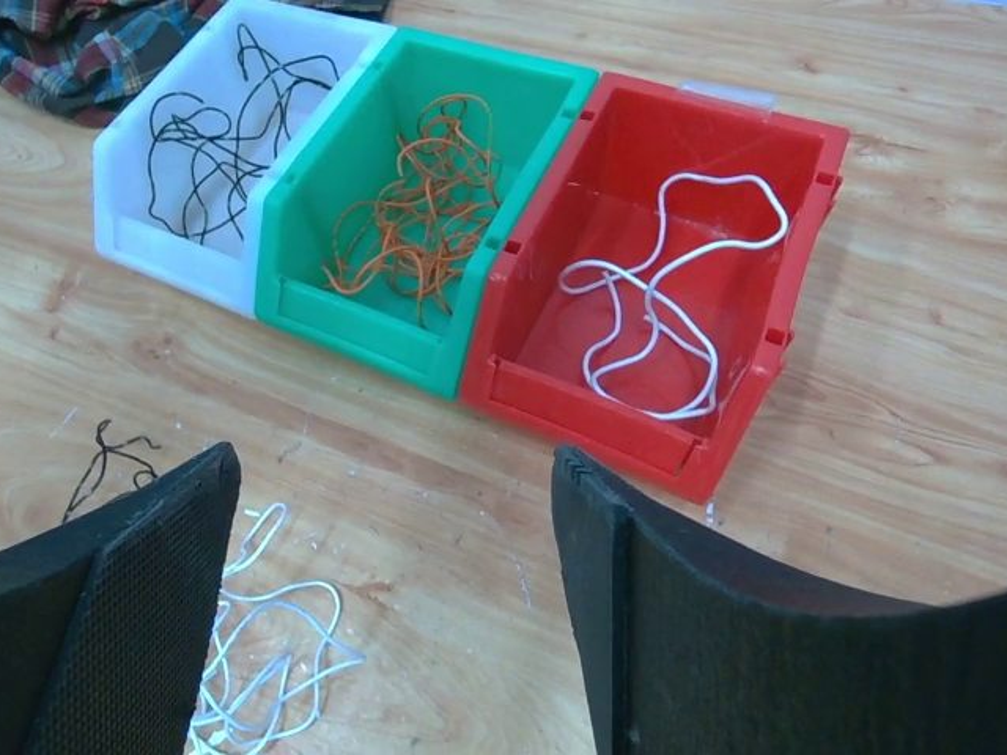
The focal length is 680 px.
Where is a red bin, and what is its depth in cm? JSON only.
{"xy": [653, 132], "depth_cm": 35.0}
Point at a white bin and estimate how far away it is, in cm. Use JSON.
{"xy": [181, 255], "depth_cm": 37.6}
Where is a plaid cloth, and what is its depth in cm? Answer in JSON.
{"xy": [74, 54], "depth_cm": 53.9}
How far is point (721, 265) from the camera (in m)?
0.369
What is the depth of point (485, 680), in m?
0.290
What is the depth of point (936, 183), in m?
0.380
